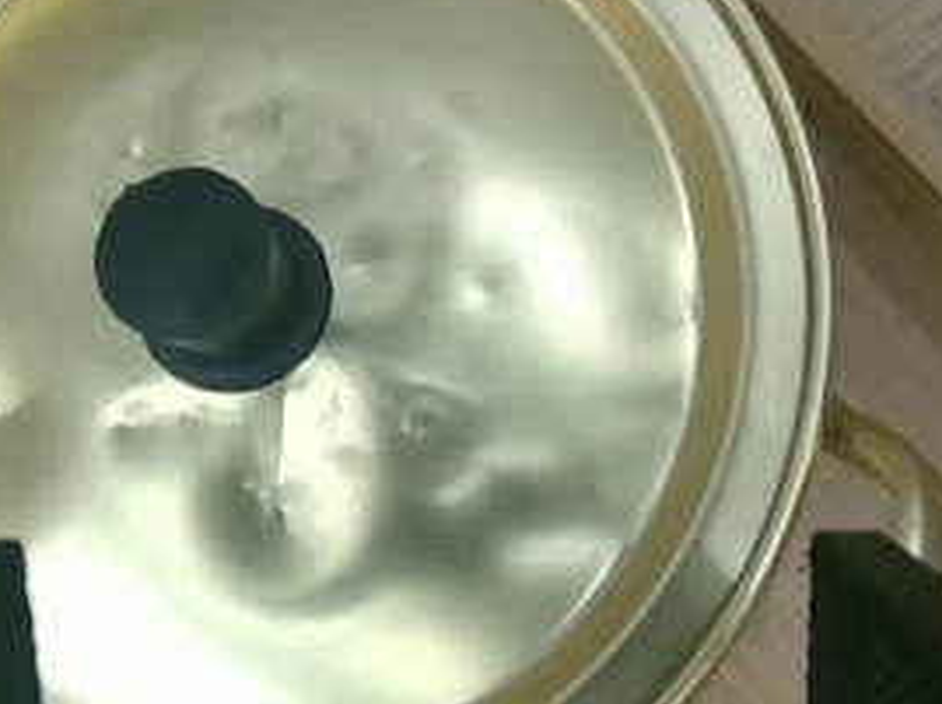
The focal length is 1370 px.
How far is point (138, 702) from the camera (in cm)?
19.3
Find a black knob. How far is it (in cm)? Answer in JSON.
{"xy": [215, 278], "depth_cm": 17.4}
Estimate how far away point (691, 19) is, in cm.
20.7
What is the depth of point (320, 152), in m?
0.204
